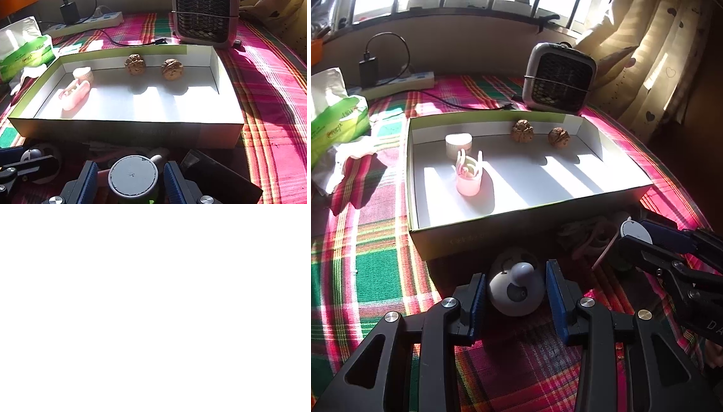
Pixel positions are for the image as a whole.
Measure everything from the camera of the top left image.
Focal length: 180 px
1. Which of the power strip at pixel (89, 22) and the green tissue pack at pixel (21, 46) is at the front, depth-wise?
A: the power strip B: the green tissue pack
B
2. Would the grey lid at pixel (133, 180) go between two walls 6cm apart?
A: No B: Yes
B
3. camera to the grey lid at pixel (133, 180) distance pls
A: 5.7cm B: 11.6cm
B
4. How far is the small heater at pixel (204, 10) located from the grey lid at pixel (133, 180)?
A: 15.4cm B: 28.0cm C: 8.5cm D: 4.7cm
B
